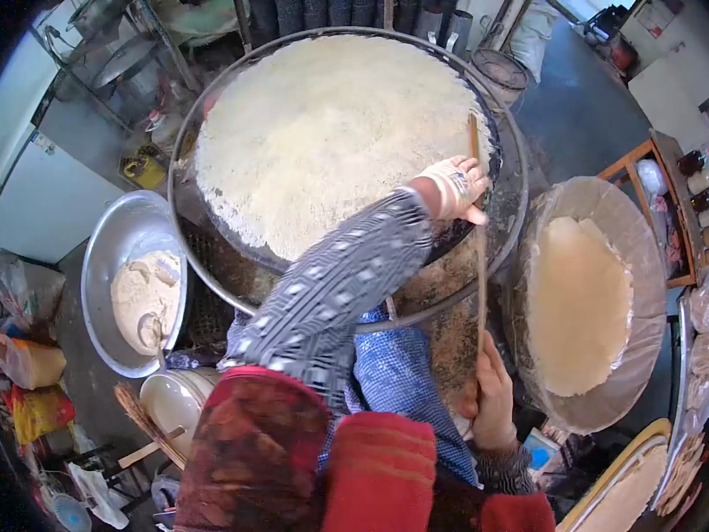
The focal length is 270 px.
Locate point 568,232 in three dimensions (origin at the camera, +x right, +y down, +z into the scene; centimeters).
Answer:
(65.6, -10.3, 64.4)

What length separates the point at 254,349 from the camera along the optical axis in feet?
0.582

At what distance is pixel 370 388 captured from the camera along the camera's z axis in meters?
0.459

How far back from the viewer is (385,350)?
1.543 feet

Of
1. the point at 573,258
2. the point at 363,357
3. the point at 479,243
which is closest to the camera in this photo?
the point at 363,357

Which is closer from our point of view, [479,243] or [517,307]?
[517,307]

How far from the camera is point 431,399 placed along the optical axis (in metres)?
0.426

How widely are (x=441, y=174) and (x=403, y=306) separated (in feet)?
2.120

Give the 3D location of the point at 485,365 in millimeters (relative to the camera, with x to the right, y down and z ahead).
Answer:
(178, 139, 326)

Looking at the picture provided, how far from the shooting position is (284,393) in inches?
6.20

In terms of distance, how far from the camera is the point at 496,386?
0.304 m

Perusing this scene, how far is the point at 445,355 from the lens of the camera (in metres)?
0.901

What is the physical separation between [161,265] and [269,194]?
1.858ft

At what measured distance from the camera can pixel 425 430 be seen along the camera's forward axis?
0.261 m

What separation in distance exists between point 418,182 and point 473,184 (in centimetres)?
11.3

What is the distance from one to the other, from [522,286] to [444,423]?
13.19 inches

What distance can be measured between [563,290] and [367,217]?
28.70 inches

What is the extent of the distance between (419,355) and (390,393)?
9.7 cm

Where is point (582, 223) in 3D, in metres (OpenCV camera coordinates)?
(0.744, -0.139, 0.656)

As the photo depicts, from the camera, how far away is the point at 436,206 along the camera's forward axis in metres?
0.327

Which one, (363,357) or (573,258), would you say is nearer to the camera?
(363,357)

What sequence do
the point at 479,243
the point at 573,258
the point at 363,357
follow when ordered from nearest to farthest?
the point at 363,357
the point at 573,258
the point at 479,243

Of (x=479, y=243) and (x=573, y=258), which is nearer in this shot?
(x=573, y=258)
